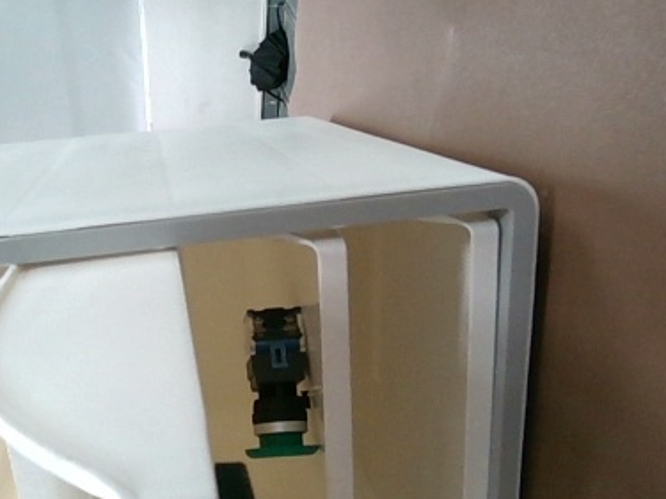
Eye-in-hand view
Q1. Tell me how far into the scene the point at <386, 64> sits, measured from the camera. Use mm. Roughly is fine.
A1. 468 millimeters

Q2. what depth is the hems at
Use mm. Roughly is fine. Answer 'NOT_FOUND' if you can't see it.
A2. NOT_FOUND

Q3. Point to a button, then give the depth in mm. Answer 'NOT_FOUND' if you can't see it.
A3. <279, 382>, 361 millimeters

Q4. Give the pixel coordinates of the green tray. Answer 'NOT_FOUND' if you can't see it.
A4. NOT_FOUND

